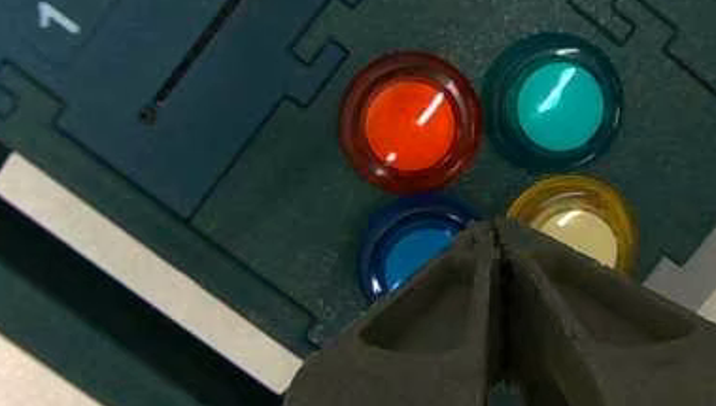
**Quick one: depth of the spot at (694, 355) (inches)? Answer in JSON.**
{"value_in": 3.3}

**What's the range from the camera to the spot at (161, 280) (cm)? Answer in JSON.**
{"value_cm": 28.8}

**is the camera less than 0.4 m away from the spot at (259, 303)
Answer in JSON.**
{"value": true}

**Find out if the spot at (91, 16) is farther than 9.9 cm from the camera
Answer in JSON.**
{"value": true}

